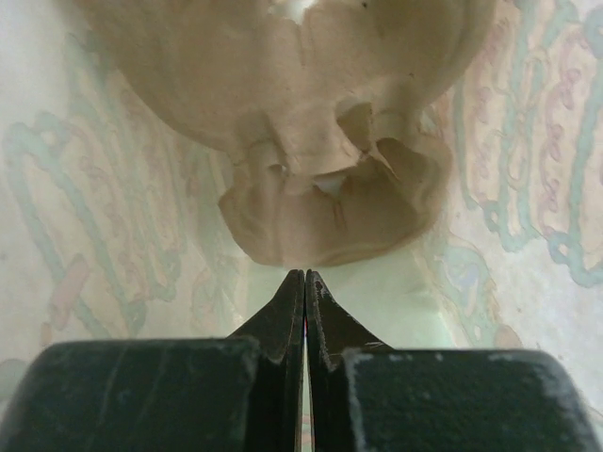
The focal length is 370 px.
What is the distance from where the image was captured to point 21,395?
0.031m

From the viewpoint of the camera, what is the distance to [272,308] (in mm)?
100

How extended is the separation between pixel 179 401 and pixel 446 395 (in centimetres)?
2.2

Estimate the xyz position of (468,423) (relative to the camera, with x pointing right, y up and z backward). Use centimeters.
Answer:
(1.3, -1.5, -2.9)

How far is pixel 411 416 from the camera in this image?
0.097ft

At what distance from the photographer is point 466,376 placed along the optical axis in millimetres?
32

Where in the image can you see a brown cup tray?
(330, 188)

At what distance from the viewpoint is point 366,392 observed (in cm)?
3.1

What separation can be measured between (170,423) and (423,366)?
22 mm

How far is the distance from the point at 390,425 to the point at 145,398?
20 millimetres

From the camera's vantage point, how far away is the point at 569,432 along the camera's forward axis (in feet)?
0.094

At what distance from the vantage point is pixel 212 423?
0.029m

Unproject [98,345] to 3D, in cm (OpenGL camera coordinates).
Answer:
(-1.9, -1.0, -3.4)

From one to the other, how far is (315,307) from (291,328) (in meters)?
0.016

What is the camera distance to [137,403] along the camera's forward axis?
30mm
